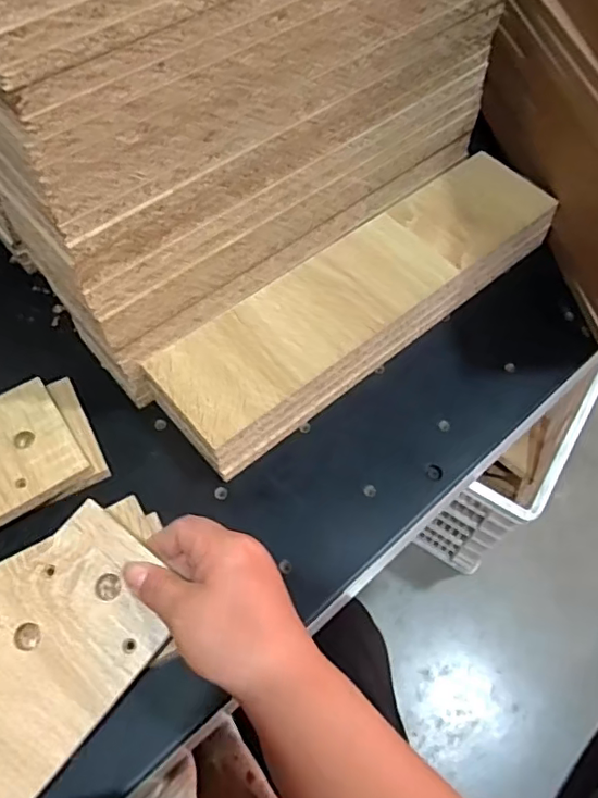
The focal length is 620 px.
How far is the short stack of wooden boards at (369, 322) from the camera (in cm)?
51.4
